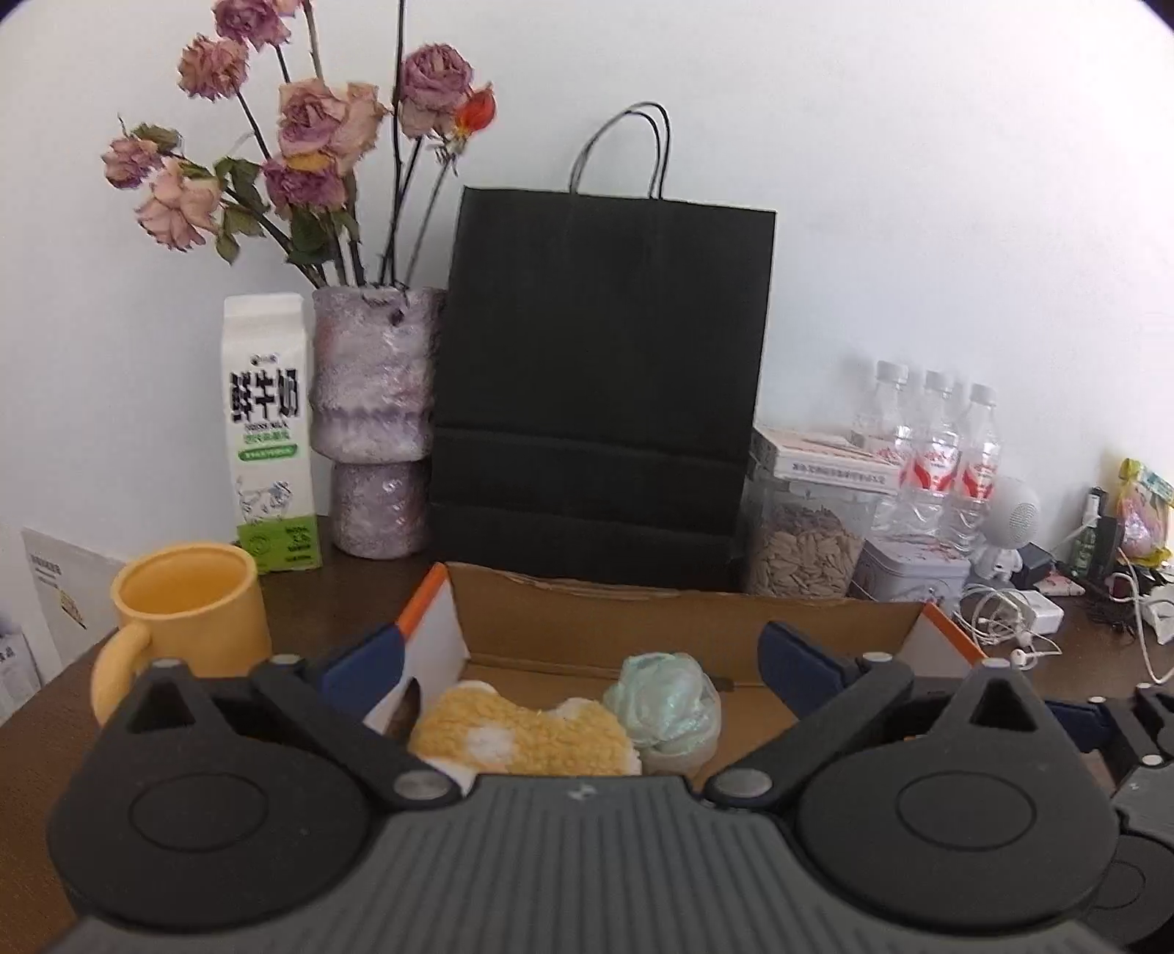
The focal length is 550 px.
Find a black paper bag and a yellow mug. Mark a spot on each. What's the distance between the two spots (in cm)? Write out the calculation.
Black paper bag: at (601, 336), depth ~ 41.0 cm
Yellow mug: at (197, 584), depth ~ 28.2 cm
Gap across the image ~ 31.4 cm
Depth gap = 41.0 - 28.2 = 12.8 cm
Total distance = sqrt(gap across the image**2 + depth gap**2) = sqrt(31.4**2 + 12.8**2) = 33.9 cm
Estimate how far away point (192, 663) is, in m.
0.223
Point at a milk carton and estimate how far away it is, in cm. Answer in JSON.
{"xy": [266, 369], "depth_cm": 37.2}
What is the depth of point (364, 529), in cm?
46.3
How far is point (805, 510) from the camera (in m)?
0.432
